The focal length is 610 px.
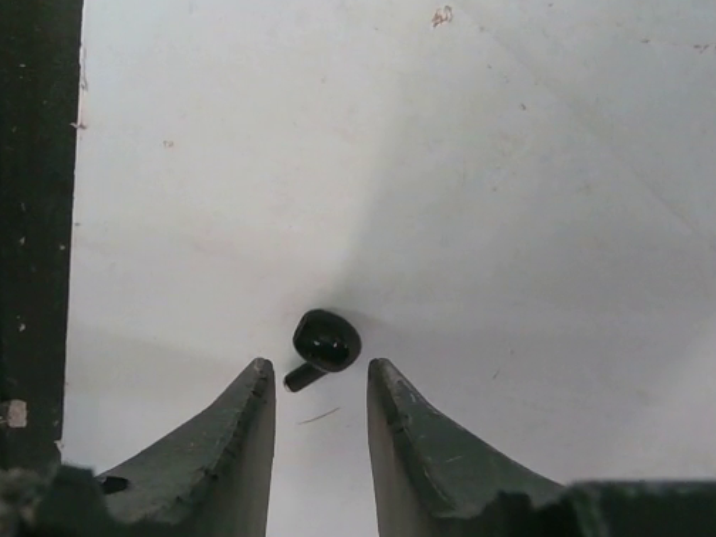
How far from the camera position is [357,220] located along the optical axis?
152 millimetres

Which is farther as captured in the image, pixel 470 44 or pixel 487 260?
pixel 487 260

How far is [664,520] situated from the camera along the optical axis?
33 mm

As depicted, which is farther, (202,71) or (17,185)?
(17,185)

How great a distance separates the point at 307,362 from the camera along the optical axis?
0.567 feet

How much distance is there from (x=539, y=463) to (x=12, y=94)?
7.34 inches

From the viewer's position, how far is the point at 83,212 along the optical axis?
15.1 cm

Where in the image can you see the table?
(566,166)

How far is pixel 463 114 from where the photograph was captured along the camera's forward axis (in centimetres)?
13.8

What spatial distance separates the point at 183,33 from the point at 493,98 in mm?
68

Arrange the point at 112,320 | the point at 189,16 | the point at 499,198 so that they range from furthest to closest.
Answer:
1. the point at 112,320
2. the point at 499,198
3. the point at 189,16

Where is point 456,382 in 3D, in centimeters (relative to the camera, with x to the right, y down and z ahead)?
(2.9, 3.4, 18.2)

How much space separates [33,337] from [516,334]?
0.147m

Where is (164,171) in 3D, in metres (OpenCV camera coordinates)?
(-0.047, -0.023, 0.145)

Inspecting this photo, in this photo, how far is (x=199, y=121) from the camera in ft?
0.455

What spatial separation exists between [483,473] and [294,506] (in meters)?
0.154

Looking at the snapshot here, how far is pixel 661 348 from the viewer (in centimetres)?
17.4

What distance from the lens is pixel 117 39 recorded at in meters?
0.129
